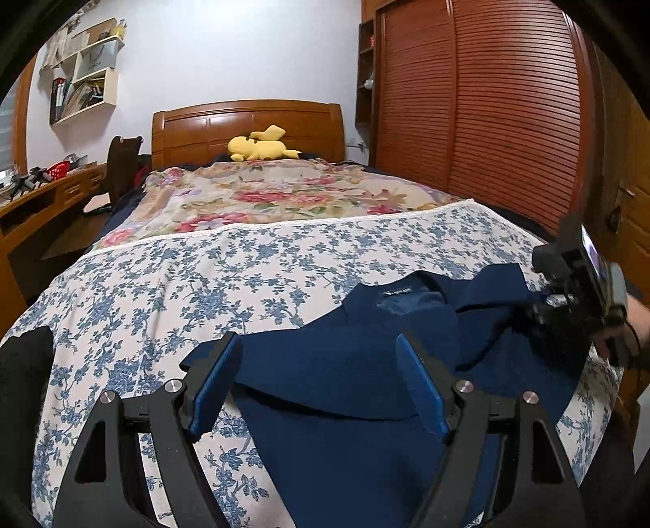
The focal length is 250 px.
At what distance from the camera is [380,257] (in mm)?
482

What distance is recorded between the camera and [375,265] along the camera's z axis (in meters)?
0.45

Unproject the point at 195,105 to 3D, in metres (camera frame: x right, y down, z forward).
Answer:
(-0.816, -1.126, 1.249)

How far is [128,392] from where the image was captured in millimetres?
186

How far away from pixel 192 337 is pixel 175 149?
5.137ft

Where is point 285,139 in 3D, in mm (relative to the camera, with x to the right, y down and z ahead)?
(-221, -921, 1537)

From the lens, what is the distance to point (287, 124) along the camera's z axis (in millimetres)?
1510

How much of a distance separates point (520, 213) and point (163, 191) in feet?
4.88

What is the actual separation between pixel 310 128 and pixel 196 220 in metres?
1.33

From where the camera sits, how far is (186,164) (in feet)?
4.28

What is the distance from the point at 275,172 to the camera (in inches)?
50.06

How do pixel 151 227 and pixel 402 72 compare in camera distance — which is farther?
pixel 402 72

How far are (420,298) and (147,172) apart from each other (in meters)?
1.56

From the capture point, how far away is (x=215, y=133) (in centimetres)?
135.4

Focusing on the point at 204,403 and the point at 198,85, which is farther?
the point at 198,85

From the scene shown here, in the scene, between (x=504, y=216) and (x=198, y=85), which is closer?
(x=504, y=216)

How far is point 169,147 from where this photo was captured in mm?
1277

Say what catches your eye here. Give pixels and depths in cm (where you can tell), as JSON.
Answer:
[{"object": "navy garment", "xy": [345, 365]}, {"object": "wooden headboard", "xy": [243, 122], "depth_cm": 139.8}, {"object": "yellow plush toy", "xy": [260, 148], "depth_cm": 137.0}, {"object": "quilt", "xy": [264, 195], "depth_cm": 91.3}, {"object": "blue-flowered sheet", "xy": [162, 292], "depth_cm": 33.7}, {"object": "wooden desk", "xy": [48, 199]}]
